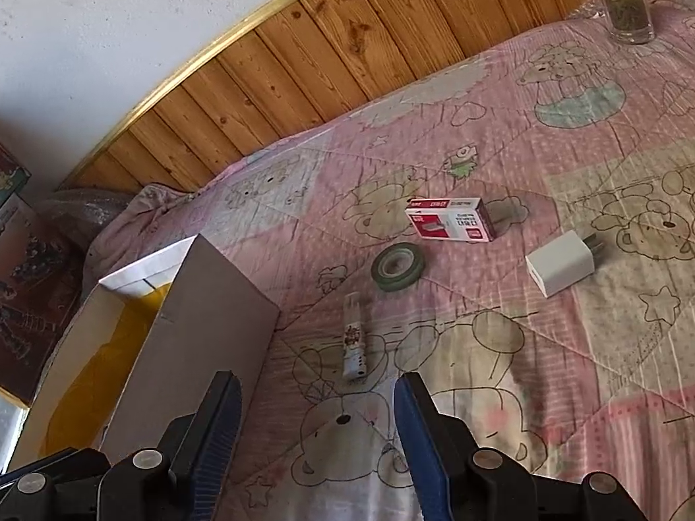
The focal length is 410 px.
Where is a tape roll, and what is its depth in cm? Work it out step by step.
Position in the image: (399, 265)
Edge pixels: (373, 279), (423, 254)
Size in the image = sqrt((423 - 373)^2 + (279 - 254)^2) = 56 px
True size ≈ 4.8 cm
Depth = focal length * true size / size in the image = 410 * 4.8 / 56 = 35.1 cm
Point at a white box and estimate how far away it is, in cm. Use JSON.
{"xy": [215, 322], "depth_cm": 34.0}
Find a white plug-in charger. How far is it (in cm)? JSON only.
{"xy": [560, 262], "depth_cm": 23.6}
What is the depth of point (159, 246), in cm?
78.1
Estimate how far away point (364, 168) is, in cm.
49.8
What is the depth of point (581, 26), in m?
0.410
